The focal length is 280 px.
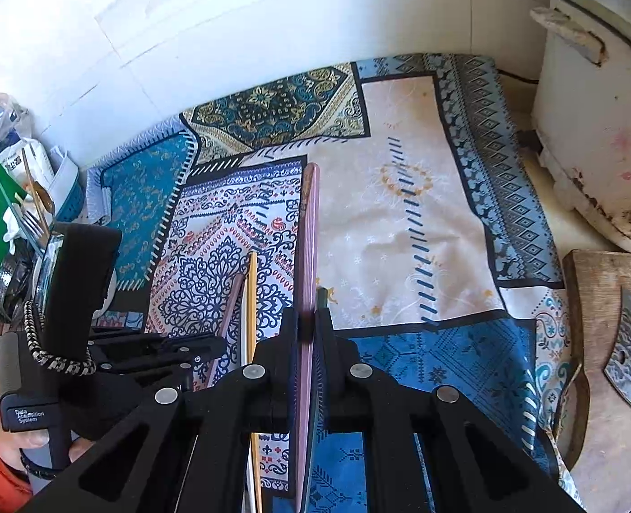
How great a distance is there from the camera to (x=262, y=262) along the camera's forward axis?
9.68 inches

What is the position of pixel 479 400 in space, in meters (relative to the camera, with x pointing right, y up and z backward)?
(0.120, -0.104, -0.156)

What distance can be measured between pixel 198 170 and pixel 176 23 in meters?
0.203

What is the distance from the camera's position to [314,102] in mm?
308

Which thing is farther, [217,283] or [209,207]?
[209,207]

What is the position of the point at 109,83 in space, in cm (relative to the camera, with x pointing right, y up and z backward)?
(-29.5, 24.9, -26.0)

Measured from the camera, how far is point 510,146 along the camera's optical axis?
0.232 m

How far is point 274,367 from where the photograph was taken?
0.082 m

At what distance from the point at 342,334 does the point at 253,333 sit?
0.071 meters

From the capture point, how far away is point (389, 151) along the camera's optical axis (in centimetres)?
27.9

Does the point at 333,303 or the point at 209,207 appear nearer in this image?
the point at 333,303

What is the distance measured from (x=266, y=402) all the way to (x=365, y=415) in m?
0.027

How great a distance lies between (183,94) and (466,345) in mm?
428

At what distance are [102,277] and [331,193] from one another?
0.711 feet

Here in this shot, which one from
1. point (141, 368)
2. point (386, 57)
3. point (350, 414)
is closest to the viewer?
point (350, 414)

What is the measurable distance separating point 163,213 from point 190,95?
168 mm

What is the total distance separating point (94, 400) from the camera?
0.254ft

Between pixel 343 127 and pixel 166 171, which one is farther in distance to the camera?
pixel 166 171

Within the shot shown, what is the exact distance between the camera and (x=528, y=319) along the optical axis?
17.1 cm

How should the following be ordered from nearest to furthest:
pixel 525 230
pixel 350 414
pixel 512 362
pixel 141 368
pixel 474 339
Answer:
pixel 350 414
pixel 141 368
pixel 512 362
pixel 474 339
pixel 525 230

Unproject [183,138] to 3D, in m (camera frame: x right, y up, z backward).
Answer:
(-0.197, 0.177, -0.358)

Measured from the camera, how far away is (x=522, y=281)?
182 mm

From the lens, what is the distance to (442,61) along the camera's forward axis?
243mm
